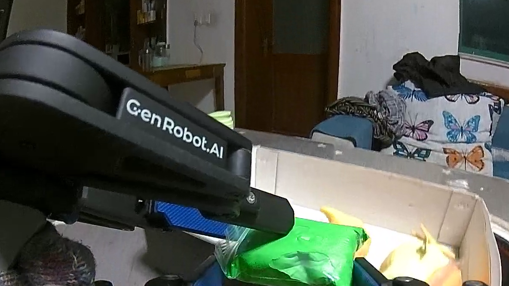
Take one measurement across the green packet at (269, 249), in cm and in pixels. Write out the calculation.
True span ≈ 6.3 cm
Edge pixels: (220, 242), (353, 263)
Apparent span = √((353 - 220)² + (263 - 242)²) = 135 px
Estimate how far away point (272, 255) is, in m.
0.14
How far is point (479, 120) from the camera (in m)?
1.39
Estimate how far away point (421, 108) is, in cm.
150.8
